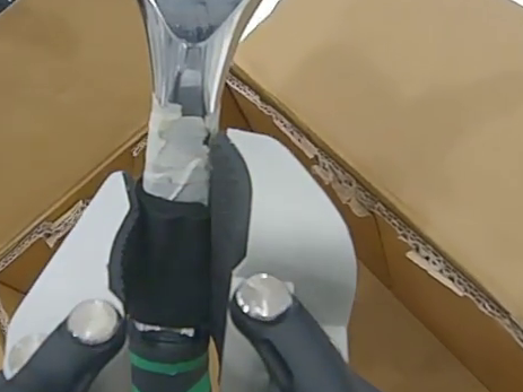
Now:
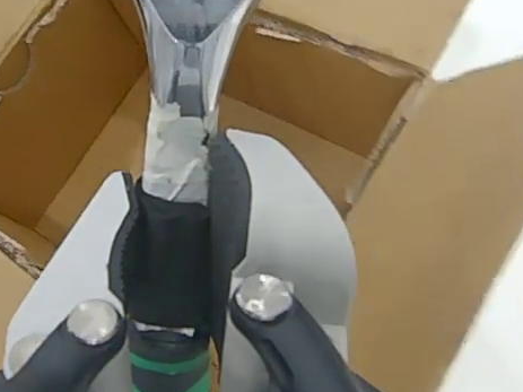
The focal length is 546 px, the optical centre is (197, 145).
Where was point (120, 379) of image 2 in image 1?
on the gripper
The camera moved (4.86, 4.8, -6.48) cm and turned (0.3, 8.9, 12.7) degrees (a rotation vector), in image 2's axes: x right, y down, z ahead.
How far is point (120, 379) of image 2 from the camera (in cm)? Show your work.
In image 1: it moves with the camera, so can't triangulate
Estimated depth ≈ 8.1 cm
